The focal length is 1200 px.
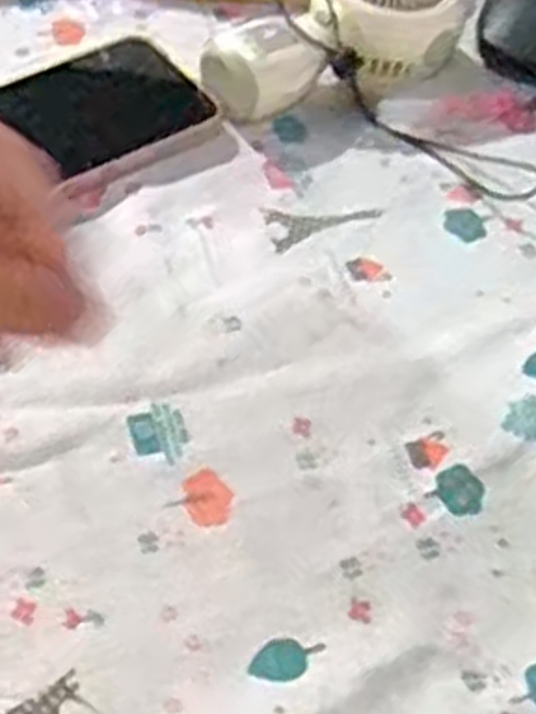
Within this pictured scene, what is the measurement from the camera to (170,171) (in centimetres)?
52.9

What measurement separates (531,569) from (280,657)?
9.5 centimetres

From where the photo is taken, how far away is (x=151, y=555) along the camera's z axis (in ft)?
1.333

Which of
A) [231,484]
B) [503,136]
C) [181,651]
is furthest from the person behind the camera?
[503,136]

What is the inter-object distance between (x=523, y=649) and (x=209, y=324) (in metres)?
0.167

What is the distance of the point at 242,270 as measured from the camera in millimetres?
498

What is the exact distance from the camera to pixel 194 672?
14.97 inches

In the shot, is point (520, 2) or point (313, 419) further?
point (520, 2)

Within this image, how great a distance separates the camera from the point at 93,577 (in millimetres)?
396

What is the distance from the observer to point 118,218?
0.506m

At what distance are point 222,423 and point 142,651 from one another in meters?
0.097

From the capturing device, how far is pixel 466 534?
428 mm

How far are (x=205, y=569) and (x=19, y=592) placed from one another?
63 mm

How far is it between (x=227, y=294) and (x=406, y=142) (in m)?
0.137

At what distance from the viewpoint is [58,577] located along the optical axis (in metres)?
0.394

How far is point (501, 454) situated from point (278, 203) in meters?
0.151

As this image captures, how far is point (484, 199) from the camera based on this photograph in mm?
546

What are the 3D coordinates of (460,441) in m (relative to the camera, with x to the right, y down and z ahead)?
(0.070, 0.031, 0.454)

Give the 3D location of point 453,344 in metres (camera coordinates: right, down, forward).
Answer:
(0.072, -0.005, 0.485)

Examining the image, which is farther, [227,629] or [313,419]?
[313,419]

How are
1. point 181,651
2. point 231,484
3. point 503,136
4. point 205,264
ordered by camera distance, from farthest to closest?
point 503,136
point 205,264
point 231,484
point 181,651

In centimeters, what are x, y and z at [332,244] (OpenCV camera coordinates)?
(2.7, -4.8, 51.5)

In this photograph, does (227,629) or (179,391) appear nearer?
(227,629)
